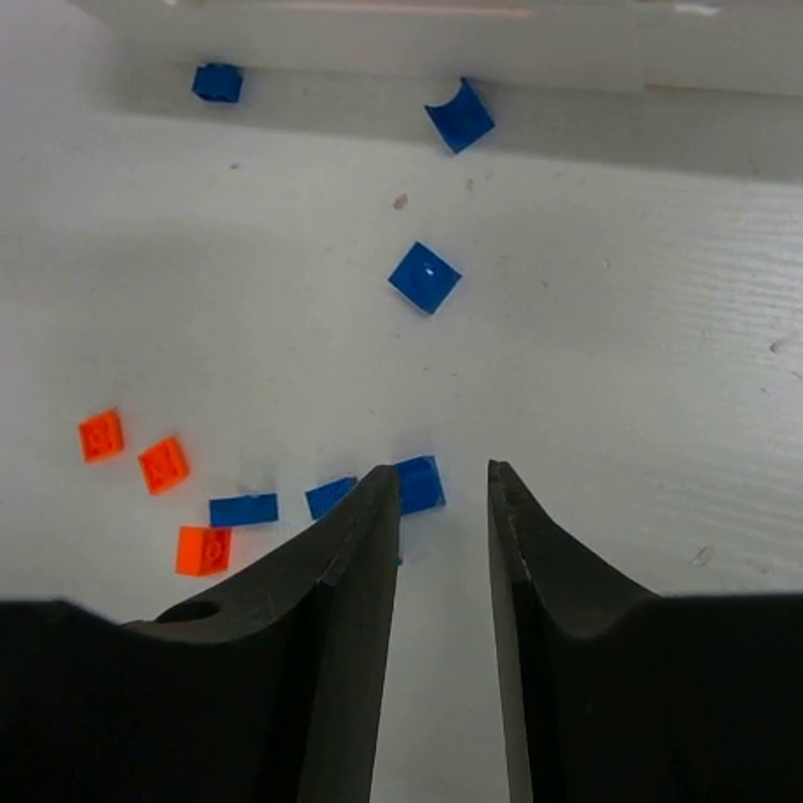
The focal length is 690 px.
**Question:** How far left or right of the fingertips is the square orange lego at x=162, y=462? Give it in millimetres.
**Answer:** 104mm left to line up with the square orange lego at x=162, y=462.

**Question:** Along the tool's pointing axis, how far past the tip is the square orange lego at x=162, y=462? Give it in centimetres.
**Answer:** I'd say 5.8cm.

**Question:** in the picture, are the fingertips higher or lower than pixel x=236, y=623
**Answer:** In the picture, the fingertips appear higher than pixel x=236, y=623.

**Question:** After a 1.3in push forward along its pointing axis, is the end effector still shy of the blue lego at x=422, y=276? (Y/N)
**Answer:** Y

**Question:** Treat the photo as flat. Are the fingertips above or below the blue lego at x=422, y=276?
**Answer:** The fingertips appear below the blue lego at x=422, y=276 in the photo.

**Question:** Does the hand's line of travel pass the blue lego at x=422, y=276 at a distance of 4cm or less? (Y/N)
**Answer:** Y

